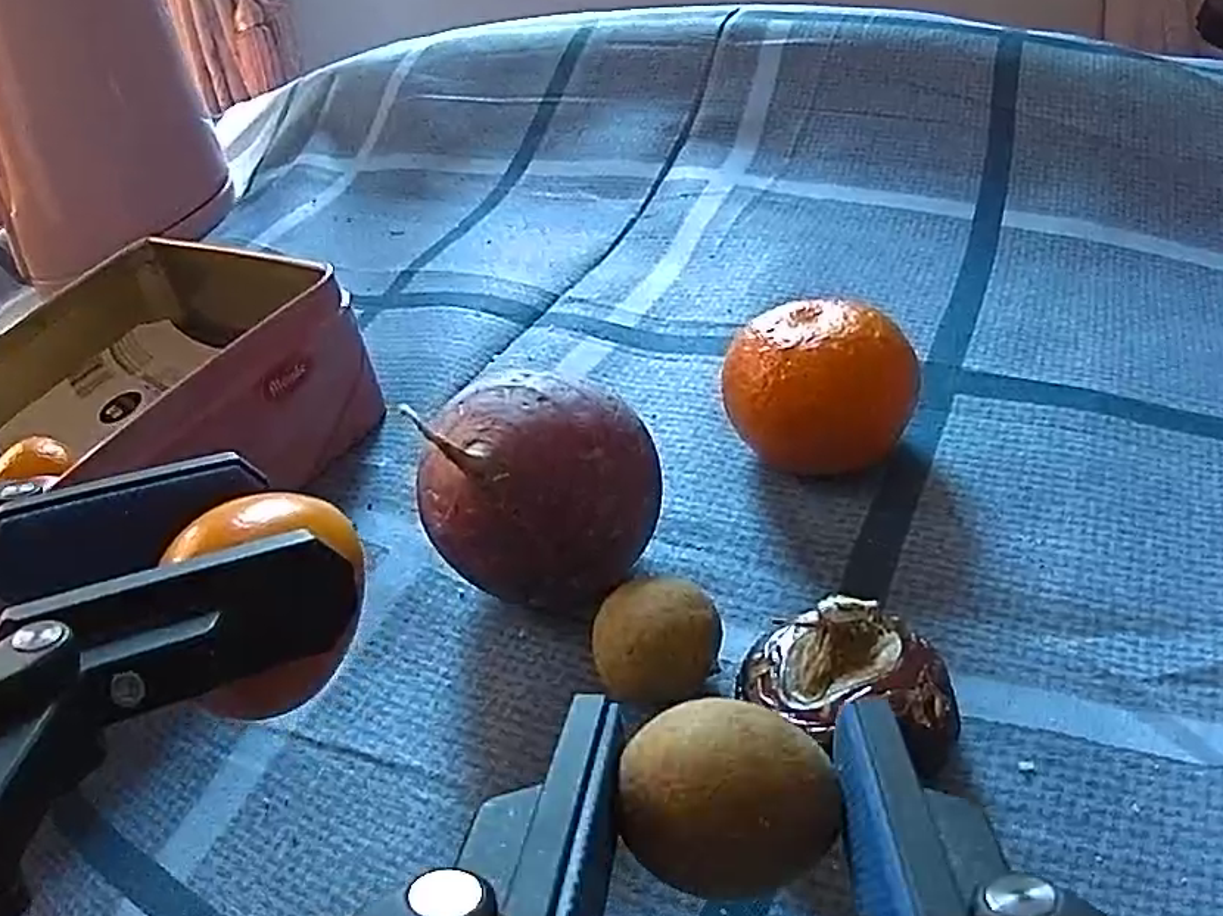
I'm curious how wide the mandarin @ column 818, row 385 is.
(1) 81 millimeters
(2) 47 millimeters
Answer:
(2)
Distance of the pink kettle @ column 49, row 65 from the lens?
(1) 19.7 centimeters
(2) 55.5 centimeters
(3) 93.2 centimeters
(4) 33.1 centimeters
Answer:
(4)
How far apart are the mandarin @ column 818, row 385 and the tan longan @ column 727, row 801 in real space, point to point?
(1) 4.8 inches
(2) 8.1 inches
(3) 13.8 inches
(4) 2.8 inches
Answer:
(1)
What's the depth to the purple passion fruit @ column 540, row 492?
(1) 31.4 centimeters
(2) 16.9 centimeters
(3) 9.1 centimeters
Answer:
(2)
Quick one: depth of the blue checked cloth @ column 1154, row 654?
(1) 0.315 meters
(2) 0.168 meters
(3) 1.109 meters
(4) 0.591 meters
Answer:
(2)
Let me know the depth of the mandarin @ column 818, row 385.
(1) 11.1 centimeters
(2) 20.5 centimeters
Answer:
(2)
